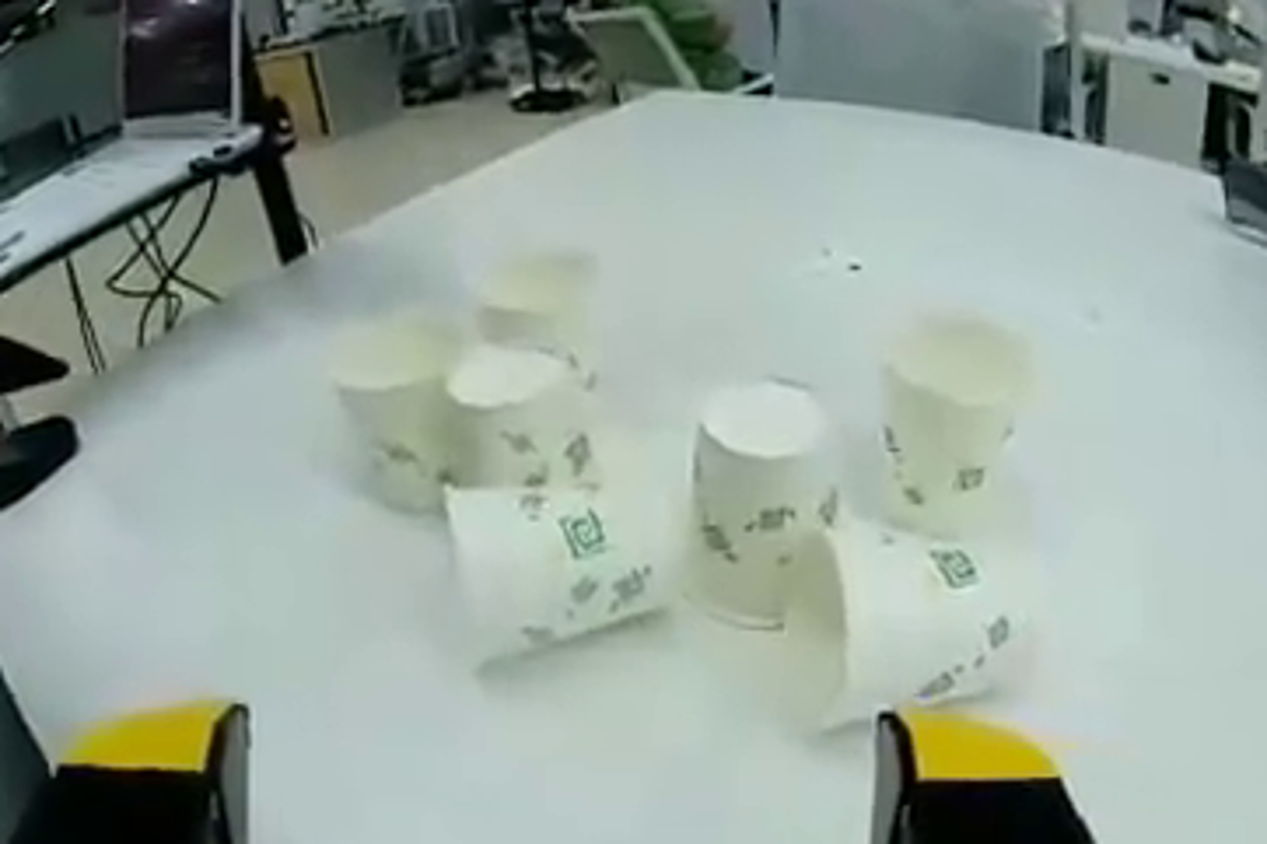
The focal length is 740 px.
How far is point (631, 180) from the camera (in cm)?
80.8
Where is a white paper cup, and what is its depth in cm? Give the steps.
Position in the image: (519, 397)
Endpoints: (455, 421), (584, 411)
Span in pixels = √((584 − 455)² + (421 − 411)²) = 129 px
Physical span ≈ 5.7 cm
Distance = focal length × physical span ÷ span in pixels = 740 × 5.7 ÷ 129 = 32.7 cm
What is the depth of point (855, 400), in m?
0.41
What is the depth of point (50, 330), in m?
2.61
